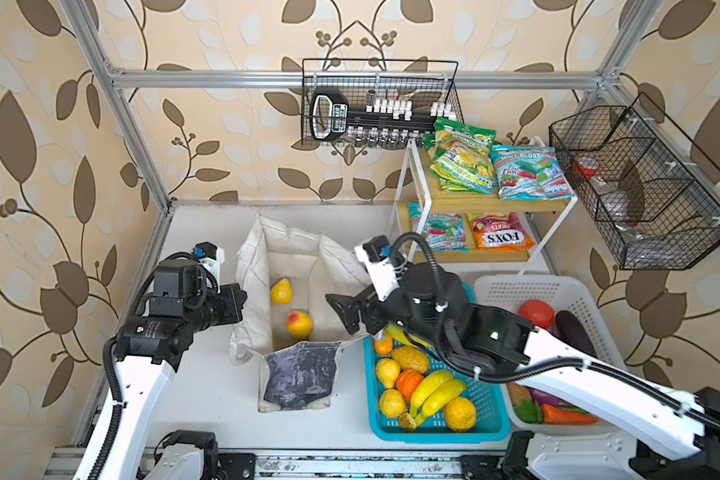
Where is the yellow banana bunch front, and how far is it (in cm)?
(436, 390), 78.8 cm
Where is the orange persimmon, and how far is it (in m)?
(408, 381), 0.814 m
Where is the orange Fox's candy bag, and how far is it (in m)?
(496, 233), 0.912 m
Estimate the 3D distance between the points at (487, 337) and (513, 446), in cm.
34.3
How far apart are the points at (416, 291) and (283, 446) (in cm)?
52.0
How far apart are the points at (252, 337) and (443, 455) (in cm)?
45.9
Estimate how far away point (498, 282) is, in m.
0.933
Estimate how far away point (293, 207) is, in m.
1.223
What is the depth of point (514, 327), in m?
0.485
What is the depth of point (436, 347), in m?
0.491
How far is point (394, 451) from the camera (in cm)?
78.5
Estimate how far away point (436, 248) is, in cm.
88.9
